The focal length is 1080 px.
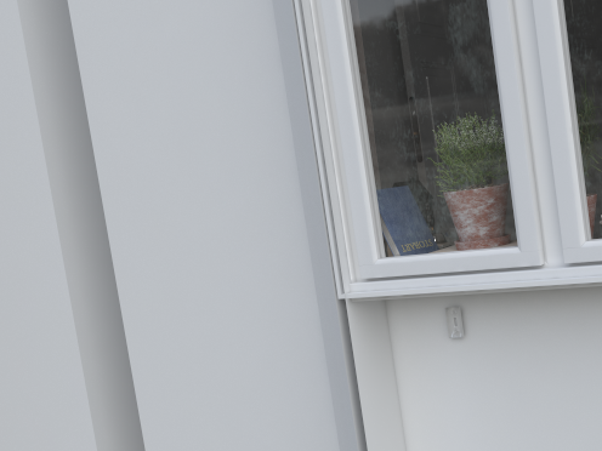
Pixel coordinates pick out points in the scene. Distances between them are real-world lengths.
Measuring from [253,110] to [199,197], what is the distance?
1.00 ft

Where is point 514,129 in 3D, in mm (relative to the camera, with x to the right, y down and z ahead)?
(455, -207, 2284)

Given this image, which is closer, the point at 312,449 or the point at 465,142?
the point at 465,142

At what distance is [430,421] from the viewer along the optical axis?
2.65 meters

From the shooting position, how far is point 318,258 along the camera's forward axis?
2.76 metres

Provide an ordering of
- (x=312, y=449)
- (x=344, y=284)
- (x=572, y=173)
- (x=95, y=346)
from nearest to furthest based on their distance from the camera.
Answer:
(x=572, y=173), (x=344, y=284), (x=312, y=449), (x=95, y=346)

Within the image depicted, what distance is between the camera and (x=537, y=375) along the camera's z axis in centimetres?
247

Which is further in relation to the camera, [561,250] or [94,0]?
[94,0]

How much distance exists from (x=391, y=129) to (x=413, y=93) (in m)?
0.10

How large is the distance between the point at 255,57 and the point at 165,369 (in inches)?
37.5

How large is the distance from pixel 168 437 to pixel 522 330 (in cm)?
121

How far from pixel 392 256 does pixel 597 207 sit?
1.71ft

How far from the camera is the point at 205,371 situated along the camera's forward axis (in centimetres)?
307

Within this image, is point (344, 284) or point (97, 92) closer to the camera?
point (344, 284)

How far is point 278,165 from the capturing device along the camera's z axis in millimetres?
2831

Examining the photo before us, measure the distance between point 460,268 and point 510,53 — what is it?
485 millimetres

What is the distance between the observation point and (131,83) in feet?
10.1

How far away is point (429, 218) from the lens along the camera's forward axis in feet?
8.06

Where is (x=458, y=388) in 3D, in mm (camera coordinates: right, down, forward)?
(384, 399, 2598)

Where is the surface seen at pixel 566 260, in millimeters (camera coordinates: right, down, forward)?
(563, 72, 2247)

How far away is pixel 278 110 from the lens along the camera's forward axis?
2.81 meters

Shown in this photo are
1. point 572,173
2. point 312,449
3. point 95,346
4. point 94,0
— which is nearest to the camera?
point 572,173

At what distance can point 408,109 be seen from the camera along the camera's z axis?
2.46m
